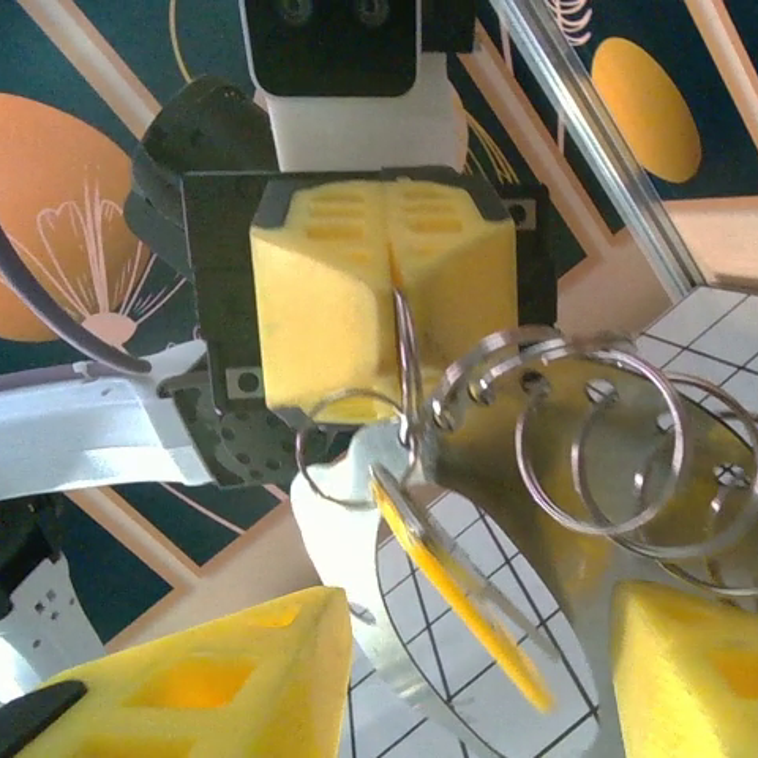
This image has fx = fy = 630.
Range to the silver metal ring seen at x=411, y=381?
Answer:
As far as I can tell, the silver metal ring seen at x=411, y=381 is 10.1 cm from the camera.
